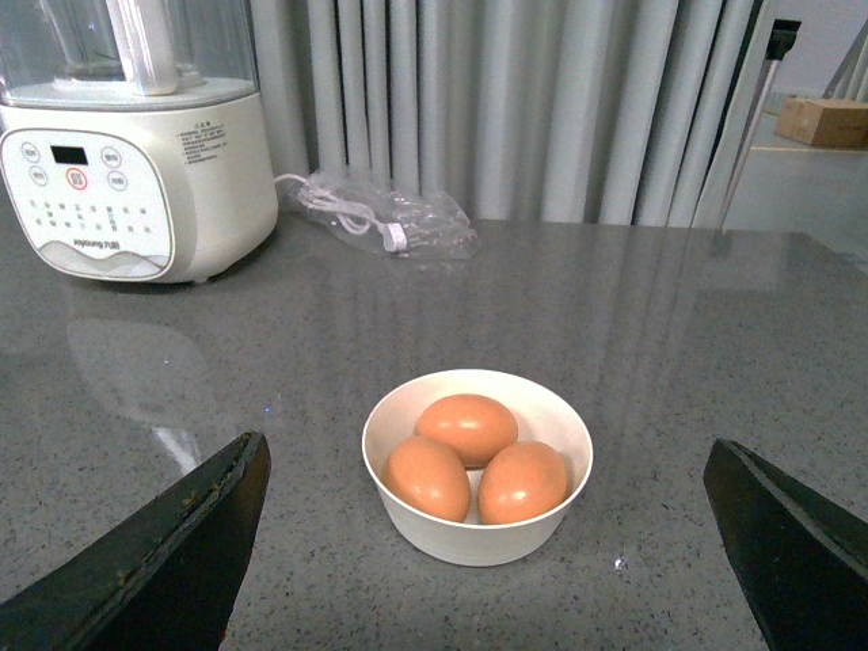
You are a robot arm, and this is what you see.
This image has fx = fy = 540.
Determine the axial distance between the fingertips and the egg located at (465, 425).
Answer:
roughly 15.3 cm
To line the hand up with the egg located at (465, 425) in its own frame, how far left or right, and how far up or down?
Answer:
0.8 cm right and 12.1 cm down
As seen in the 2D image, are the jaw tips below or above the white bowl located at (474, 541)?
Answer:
above
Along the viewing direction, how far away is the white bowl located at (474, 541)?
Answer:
roughly 24.9 cm
